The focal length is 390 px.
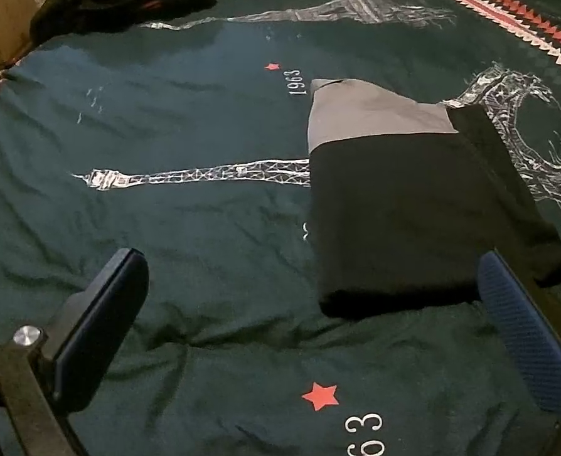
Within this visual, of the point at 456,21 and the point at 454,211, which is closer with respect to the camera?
the point at 454,211

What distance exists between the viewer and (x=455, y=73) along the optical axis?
1.889ft

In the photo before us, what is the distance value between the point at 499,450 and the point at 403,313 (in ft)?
0.53

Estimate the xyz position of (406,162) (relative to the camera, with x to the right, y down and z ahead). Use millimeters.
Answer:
(144, -72, 420)

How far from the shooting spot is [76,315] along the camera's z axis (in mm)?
88

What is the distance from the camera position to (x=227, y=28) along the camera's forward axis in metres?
0.80

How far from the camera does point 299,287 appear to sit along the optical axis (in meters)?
0.38

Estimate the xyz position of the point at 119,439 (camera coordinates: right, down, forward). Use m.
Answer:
(-0.140, 0.191, 0.279)

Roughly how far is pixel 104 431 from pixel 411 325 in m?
0.29

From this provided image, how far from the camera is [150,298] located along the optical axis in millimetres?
372

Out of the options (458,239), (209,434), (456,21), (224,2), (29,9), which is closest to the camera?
(209,434)

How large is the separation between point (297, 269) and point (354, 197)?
0.10 meters

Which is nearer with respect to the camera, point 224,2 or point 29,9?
point 224,2

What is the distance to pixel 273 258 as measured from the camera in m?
0.40

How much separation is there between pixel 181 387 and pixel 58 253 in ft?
0.73

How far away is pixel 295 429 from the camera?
286mm

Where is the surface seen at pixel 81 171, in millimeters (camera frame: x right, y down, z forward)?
(-290, -69, 505)

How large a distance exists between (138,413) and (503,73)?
2.348 ft

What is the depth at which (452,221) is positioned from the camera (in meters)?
0.37

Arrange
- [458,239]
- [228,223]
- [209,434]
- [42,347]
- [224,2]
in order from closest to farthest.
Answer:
[42,347]
[209,434]
[458,239]
[228,223]
[224,2]

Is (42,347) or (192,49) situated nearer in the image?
(42,347)

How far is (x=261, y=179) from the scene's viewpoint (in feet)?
1.56

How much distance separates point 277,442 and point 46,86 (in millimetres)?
760
